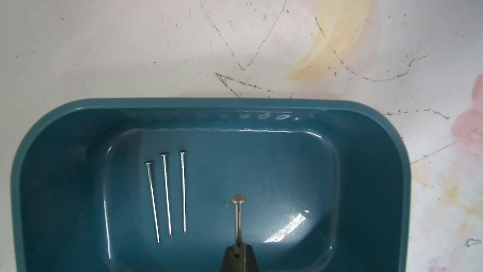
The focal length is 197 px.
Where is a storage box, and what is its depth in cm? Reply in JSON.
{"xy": [61, 205], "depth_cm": 13.8}
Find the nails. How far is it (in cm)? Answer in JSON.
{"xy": [166, 193], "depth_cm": 18.0}
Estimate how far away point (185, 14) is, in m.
0.173
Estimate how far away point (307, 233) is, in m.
0.193
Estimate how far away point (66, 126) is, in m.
0.120
